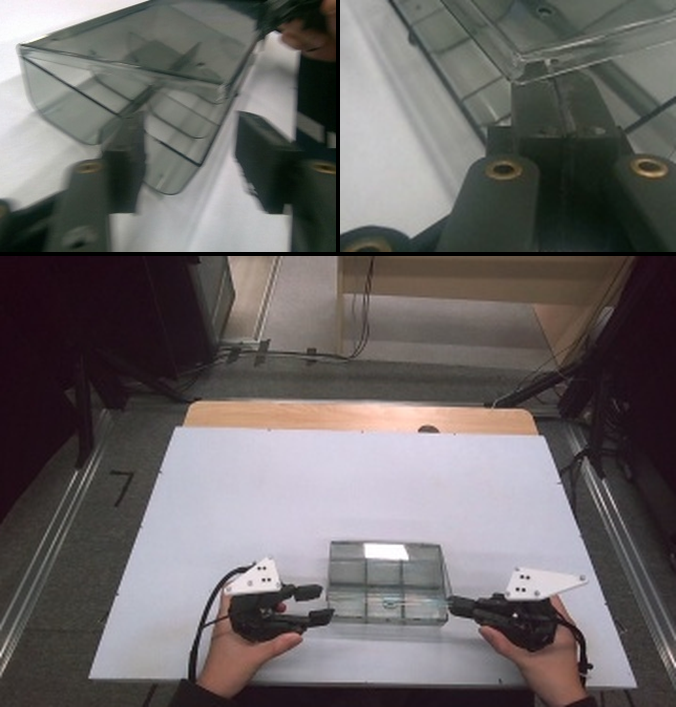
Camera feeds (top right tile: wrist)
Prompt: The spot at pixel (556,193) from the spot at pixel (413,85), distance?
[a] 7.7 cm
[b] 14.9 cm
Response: [b]

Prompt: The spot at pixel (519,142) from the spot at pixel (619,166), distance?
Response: 1.9 cm

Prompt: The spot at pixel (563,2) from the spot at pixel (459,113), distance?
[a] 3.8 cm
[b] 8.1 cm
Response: [b]

